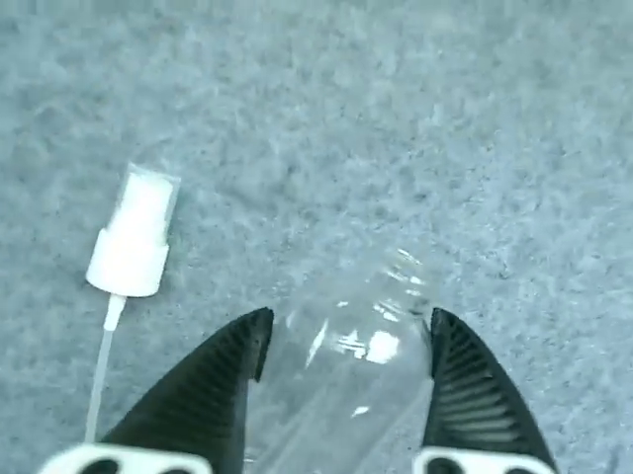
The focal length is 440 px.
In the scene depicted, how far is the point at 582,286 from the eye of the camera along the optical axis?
190 millimetres

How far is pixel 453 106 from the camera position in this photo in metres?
0.16

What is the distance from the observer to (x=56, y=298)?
6.30 inches

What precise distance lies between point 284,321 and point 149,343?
5.1 cm

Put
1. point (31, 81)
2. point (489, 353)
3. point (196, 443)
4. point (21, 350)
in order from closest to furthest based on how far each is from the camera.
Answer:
1. point (196, 443)
2. point (489, 353)
3. point (31, 81)
4. point (21, 350)

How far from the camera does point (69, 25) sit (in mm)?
141

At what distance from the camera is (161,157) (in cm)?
15.4

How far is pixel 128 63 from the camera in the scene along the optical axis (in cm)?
14.6

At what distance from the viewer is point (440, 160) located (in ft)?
0.55

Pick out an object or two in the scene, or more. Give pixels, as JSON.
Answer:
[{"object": "clear uncapped bottle", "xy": [356, 369]}]

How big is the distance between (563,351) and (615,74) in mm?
115

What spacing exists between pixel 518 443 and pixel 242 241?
0.11 meters

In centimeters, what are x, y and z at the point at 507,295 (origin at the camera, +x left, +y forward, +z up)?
(-7.5, 18.5, -2.4)

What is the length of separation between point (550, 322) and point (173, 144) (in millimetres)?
167

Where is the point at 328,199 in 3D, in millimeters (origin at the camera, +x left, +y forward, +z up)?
(0, 165, 14)

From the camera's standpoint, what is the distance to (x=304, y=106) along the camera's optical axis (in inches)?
6.16

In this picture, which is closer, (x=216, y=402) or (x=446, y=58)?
(x=216, y=402)

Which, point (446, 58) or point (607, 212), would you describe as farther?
point (607, 212)
